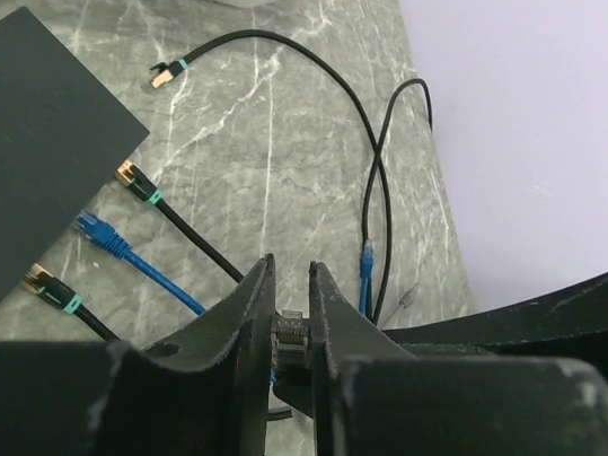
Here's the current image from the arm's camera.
Prompt: Estimate depth: the point at column 596, row 281. Round it.
Response: 13 centimeters.

Prompt: The point at column 488, row 219 is how far from the camera? Round it.
Response: 72 centimeters.

Prompt: Ranking the point at column 79, row 82 and the point at column 539, row 313 by distance from the camera, which comes out farther?
Response: The point at column 79, row 82.

Prompt: Quick one: the point at column 196, row 61 nearer the lens than the point at column 90, row 192? Yes or no?
Response: No.

Prompt: Is the point at column 2, row 90 out past 40 centimeters from the camera? Yes or no?
Response: No.

Prompt: Estimate how far the point at column 79, row 82 lies from the point at column 90, row 192 in the physical scene. Round it.
Response: 7 centimeters.

Prompt: How far from the point at column 596, row 281 is the point at column 2, row 90? Round it.
Response: 29 centimeters.

